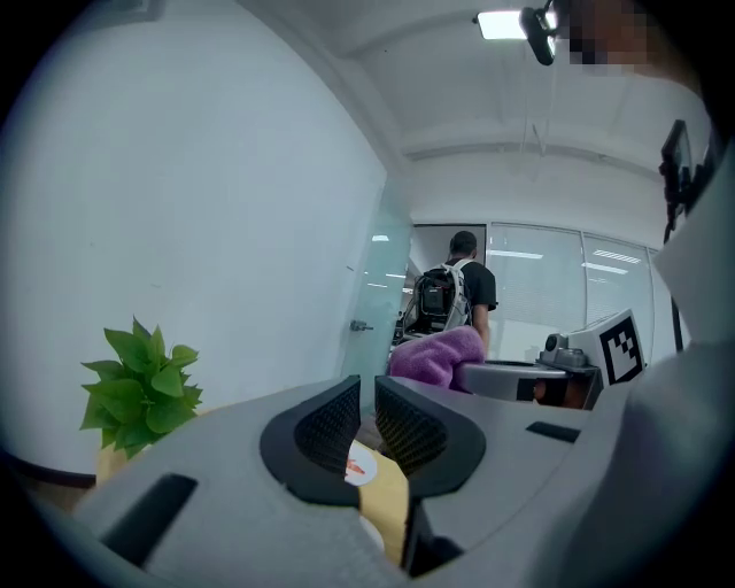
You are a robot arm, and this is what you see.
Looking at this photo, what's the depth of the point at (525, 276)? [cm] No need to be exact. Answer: 138
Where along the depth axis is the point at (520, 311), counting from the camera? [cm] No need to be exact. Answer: 135
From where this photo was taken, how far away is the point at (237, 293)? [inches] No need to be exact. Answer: 25
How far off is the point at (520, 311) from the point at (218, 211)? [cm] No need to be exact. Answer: 229
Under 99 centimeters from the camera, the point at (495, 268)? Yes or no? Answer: No
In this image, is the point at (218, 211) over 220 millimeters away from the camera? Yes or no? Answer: Yes
